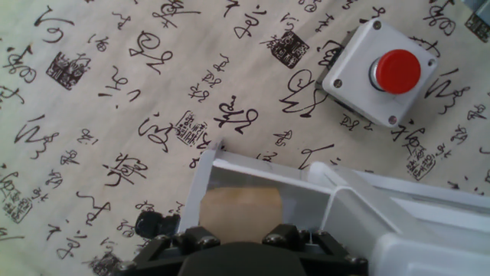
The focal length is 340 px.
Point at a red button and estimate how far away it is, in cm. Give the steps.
Position in the image: (399, 65)
Edges: (393, 94), (402, 50)
Size in pixels = √((402 - 393)² + (94 - 50)²) = 45 px
Real size ≈ 3.2 cm
Distance = focal length × real size / size in pixels = 340 × 3.2 / 45 = 24.2 cm
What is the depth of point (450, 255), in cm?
17.2
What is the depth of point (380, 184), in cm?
34.2
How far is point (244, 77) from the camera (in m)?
0.34
